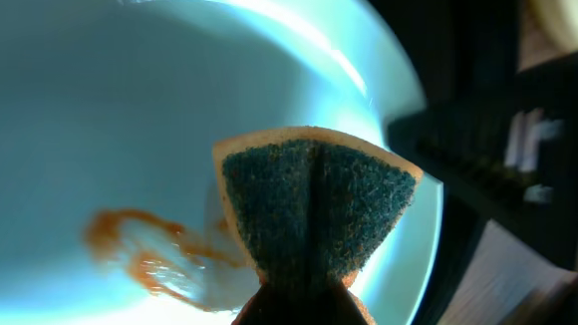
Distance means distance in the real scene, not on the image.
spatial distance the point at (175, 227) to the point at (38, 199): 4 centimeters
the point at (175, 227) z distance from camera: 11 centimeters
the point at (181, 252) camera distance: 11 centimeters
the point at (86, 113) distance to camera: 10 centimeters
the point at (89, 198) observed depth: 10 centimeters
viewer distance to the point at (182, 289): 11 centimeters
